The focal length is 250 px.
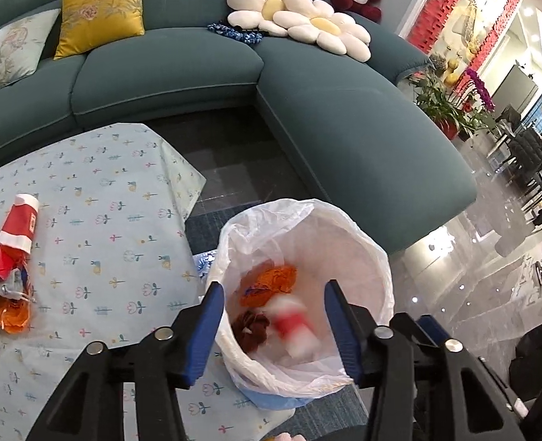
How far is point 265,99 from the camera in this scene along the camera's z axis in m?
0.787

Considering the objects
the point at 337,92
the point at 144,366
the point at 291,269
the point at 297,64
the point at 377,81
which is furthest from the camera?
the point at 377,81

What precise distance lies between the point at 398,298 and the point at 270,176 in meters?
0.723

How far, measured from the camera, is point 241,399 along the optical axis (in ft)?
0.729

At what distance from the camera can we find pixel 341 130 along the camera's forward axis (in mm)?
606

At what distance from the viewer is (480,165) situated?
2.094m

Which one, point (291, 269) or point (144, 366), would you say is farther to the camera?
point (291, 269)

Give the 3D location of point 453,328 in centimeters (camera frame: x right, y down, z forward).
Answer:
(86.1, 51.1, 84.6)

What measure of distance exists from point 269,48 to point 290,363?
1054mm

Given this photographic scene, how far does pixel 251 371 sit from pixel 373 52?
1479 millimetres

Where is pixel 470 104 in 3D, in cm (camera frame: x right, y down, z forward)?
(185.4, -108.2, 154.6)

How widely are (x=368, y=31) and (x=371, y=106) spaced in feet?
2.783

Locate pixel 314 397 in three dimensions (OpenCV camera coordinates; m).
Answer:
(0.047, 0.193, 0.217)

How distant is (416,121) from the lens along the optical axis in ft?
2.503

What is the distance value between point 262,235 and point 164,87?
678 mm

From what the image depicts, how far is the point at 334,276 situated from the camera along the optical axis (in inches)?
16.47

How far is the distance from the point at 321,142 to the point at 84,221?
561 mm

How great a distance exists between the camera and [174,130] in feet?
3.310

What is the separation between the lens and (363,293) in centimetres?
36.1

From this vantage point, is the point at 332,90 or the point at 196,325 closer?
the point at 196,325

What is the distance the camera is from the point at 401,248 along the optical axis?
560 millimetres

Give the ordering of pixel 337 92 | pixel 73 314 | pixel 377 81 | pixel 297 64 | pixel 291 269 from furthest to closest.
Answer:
1. pixel 377 81
2. pixel 297 64
3. pixel 337 92
4. pixel 291 269
5. pixel 73 314

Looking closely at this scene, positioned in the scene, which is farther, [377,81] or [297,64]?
[377,81]
